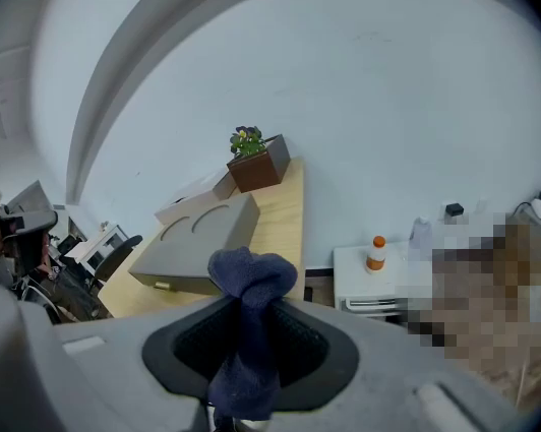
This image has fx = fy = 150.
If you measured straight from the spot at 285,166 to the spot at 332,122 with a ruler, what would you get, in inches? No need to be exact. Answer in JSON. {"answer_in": 8}
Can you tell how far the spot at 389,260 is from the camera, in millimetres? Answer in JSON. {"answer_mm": 561}
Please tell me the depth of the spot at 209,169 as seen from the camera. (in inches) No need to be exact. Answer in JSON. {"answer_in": 25}
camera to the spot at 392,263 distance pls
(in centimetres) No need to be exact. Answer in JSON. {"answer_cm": 55}
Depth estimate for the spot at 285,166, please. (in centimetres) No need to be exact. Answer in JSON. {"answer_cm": 46}
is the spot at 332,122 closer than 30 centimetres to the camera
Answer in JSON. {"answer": false}
